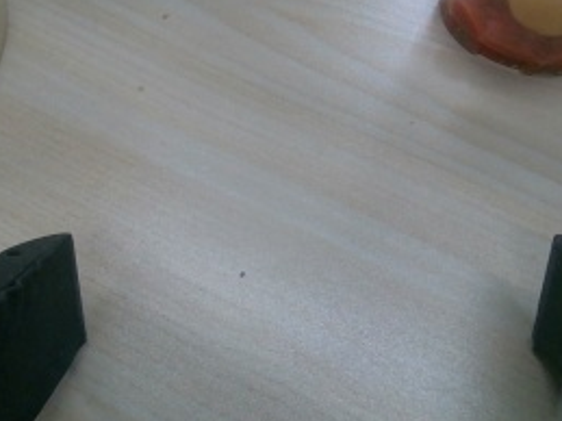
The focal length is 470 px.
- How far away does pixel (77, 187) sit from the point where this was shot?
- approximately 110 millimeters
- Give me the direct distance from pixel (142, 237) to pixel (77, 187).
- approximately 21 millimeters
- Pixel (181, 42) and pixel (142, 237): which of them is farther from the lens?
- pixel (181, 42)
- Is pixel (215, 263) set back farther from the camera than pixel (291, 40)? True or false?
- false
